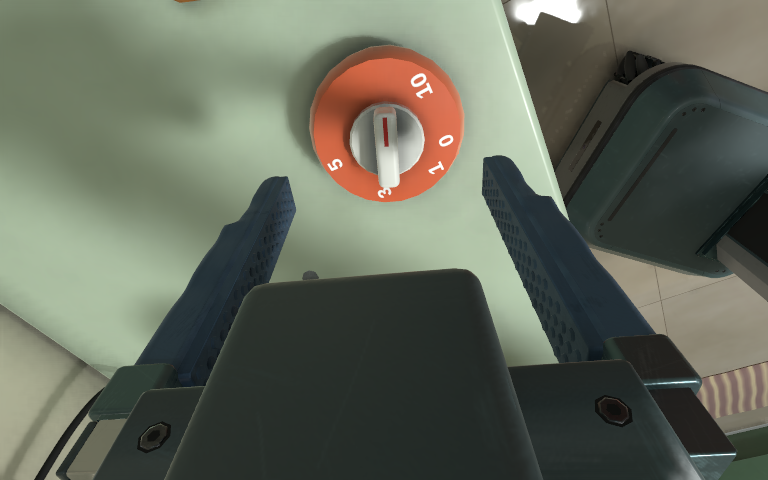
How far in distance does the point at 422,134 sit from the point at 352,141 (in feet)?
0.122

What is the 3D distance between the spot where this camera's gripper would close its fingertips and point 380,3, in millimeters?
107

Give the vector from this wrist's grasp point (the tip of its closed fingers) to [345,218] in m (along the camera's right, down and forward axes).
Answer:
(-0.028, 0.008, 0.110)

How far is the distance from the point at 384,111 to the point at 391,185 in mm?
37

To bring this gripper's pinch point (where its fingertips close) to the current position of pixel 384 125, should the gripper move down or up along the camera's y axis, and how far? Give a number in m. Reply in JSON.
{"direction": "up", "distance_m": 0.031}

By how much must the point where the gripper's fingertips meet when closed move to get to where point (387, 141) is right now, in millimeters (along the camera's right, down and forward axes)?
(1, -24, 23)

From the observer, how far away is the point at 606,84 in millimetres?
1004

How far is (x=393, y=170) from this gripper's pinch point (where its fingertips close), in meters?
0.034

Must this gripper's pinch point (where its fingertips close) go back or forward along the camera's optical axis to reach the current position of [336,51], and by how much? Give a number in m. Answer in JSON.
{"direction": "forward", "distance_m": 0.050}

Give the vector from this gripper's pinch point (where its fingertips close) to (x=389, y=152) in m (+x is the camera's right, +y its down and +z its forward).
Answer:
(0.002, -0.020, 0.026)

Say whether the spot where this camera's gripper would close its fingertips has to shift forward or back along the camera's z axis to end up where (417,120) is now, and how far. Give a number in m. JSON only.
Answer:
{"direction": "forward", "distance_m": 0.034}

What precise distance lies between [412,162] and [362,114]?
37mm

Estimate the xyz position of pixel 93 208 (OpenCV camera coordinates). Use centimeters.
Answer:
(-20.3, -2.2, 27.3)

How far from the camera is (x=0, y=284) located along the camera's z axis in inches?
12.28

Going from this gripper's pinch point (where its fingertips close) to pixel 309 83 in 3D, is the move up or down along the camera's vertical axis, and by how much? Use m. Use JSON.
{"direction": "up", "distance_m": 0.067}

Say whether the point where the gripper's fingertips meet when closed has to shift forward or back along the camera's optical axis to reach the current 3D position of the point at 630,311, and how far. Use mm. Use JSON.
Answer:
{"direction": "back", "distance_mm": 84}

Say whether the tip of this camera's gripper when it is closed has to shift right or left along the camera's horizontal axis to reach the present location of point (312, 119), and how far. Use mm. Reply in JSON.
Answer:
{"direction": "left", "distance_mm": 40}

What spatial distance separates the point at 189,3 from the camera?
0.672ft

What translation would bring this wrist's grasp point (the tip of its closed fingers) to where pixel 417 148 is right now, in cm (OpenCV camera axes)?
(1.7, -2.5, 4.2)

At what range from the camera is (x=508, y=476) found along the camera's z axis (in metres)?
0.029
